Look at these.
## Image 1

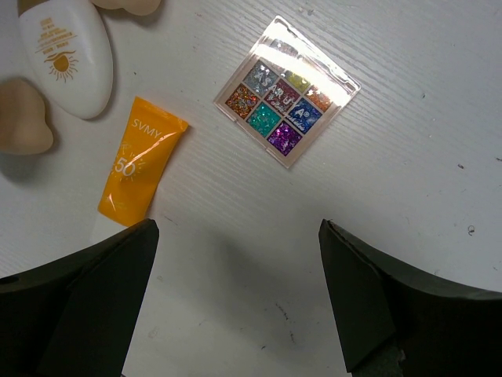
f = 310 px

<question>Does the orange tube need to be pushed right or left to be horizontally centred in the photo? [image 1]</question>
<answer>Right.</answer>
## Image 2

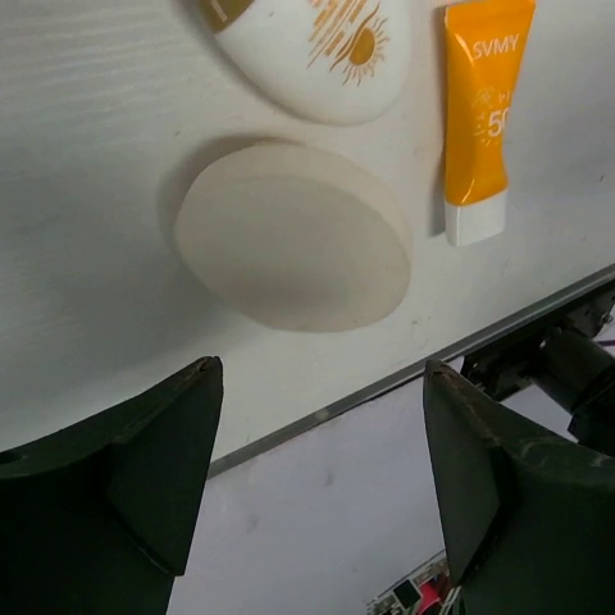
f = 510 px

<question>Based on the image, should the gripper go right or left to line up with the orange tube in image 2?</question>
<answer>Right.</answer>
